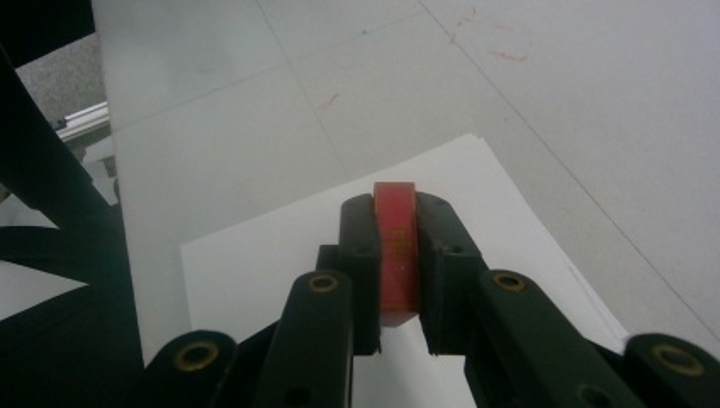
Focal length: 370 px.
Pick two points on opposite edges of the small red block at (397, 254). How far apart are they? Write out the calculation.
Real size ≈ 4.0 cm
Edges: (393, 183), (402, 322)
Apparent size = sqrt((402 - 393)^2 + (322 - 183)^2) = 139 px
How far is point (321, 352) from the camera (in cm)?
5.4
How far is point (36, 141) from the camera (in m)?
0.314
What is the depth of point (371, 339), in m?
0.079
